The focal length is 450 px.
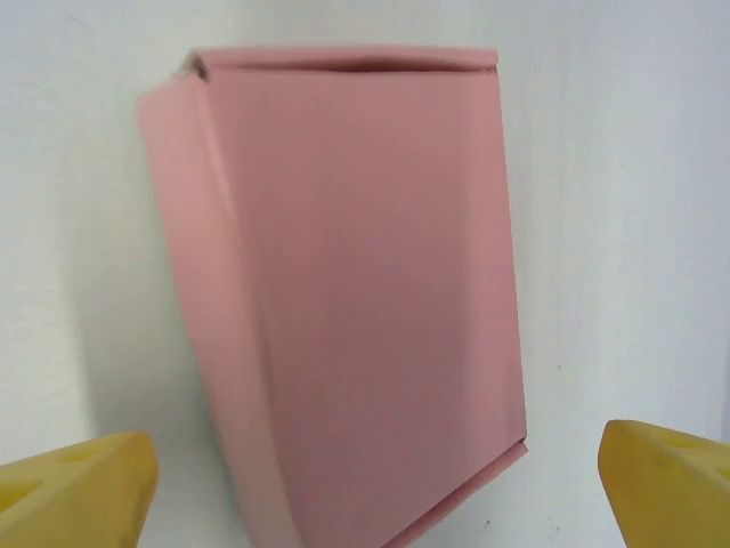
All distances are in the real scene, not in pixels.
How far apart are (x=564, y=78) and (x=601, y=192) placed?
72 mm

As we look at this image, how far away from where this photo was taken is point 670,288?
1.071ft

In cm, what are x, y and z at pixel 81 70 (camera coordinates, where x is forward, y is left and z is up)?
(11.6, 7.5, 5.3)

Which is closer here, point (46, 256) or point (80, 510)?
point (80, 510)

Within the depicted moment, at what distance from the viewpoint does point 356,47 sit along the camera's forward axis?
6.09 inches

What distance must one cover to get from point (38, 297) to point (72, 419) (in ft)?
0.118

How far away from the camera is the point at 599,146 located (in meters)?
0.253

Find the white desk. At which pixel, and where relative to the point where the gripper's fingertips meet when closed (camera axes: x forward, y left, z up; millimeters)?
(616, 171), offset (172, -149, 97)

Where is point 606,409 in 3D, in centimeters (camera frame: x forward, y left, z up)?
(29.6, -16.0, -9.1)

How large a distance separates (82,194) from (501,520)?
253 mm

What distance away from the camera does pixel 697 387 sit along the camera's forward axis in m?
0.380

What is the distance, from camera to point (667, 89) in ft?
0.947

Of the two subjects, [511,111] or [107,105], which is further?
[511,111]

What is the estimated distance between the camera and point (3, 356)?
0.376ft

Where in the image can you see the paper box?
(343, 297)

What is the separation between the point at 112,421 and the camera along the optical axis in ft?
0.429

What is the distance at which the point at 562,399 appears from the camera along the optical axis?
0.265 m

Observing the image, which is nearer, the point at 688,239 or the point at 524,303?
the point at 524,303

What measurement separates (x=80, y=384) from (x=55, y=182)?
5.6 cm
